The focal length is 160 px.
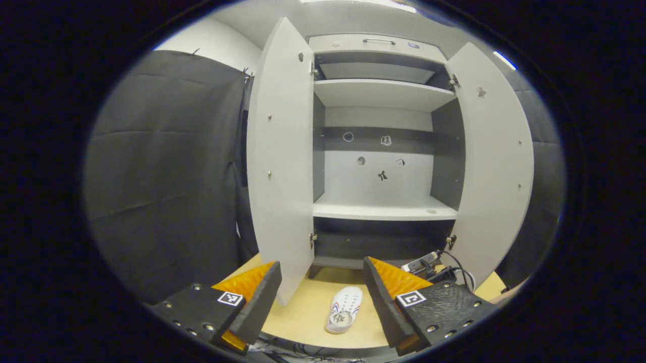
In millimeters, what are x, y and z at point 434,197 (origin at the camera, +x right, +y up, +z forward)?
(298, -42, 358)

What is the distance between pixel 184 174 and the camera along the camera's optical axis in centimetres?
54.8

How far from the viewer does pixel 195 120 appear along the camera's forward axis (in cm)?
51.8

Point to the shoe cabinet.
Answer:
[384,212]

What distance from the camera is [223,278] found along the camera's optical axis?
62.8cm

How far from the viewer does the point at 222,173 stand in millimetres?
523

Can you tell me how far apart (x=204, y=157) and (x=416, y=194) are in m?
0.782

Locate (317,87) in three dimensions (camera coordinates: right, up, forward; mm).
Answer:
(-12, 209, 260)

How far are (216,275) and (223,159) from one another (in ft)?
2.474

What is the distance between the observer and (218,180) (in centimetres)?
53.1

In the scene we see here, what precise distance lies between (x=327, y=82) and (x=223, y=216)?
25.02 inches

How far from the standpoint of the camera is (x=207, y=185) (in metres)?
0.542

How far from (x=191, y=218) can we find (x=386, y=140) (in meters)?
0.890

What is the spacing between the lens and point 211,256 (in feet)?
1.983

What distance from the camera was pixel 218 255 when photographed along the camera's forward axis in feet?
1.963
